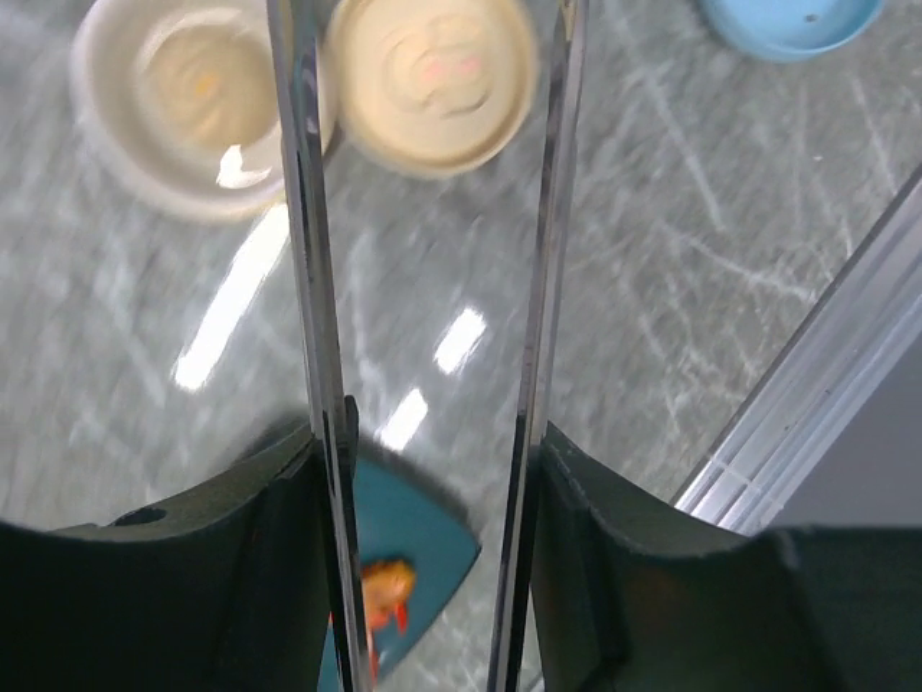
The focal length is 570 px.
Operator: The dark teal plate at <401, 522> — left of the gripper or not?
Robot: Yes.
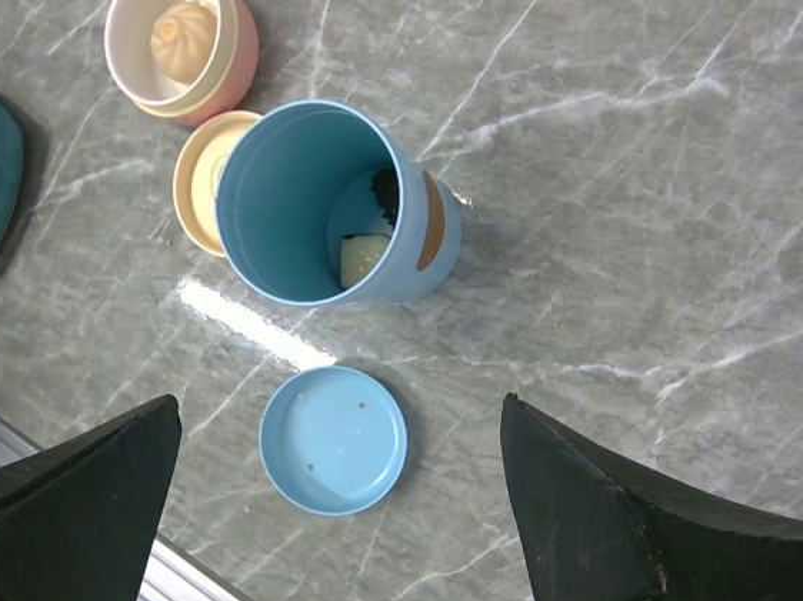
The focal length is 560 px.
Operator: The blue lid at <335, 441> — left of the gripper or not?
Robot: Yes.
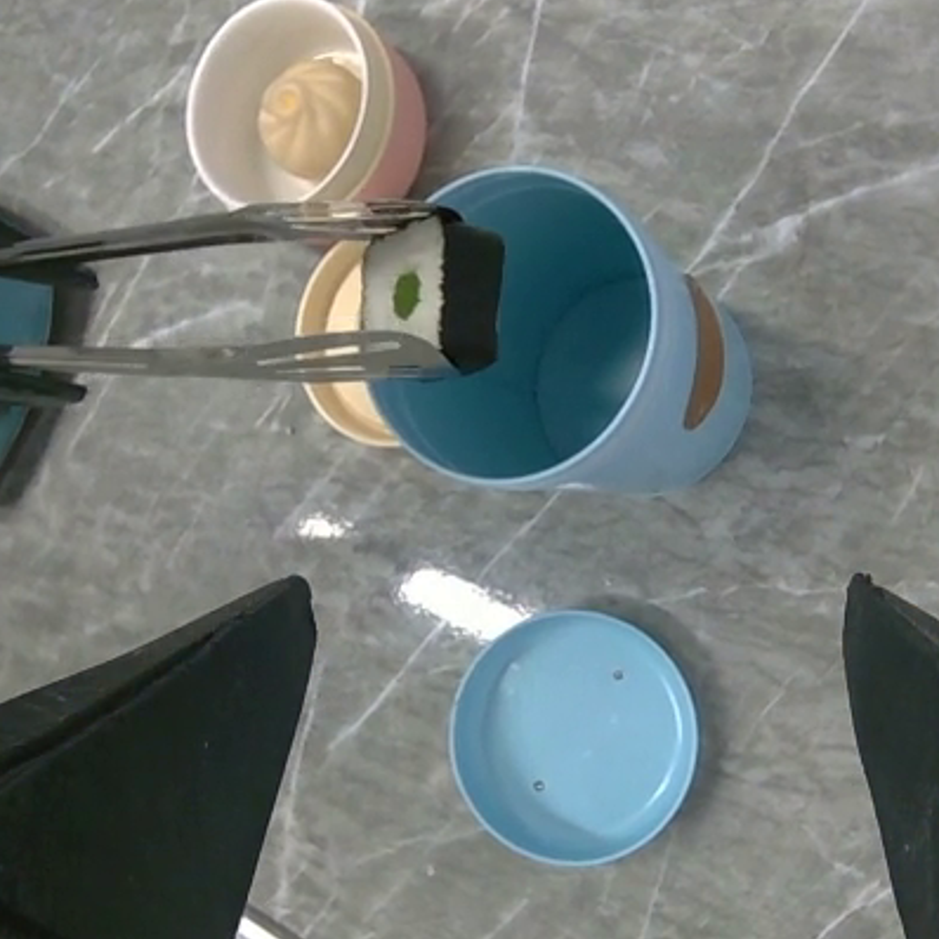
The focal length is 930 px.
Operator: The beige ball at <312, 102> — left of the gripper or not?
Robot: Yes.
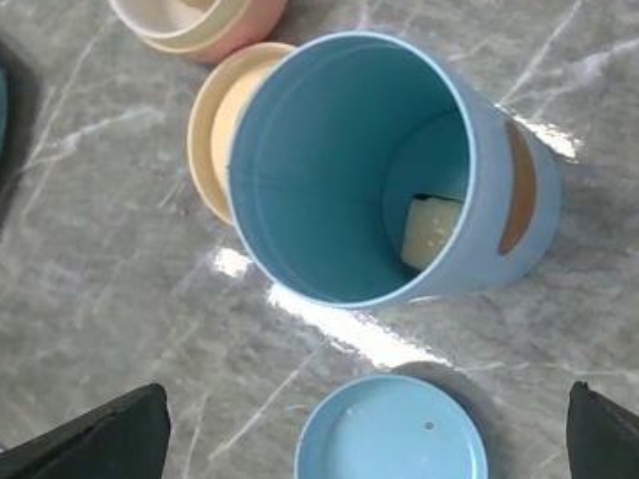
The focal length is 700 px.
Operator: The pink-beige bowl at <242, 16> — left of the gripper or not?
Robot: Yes.
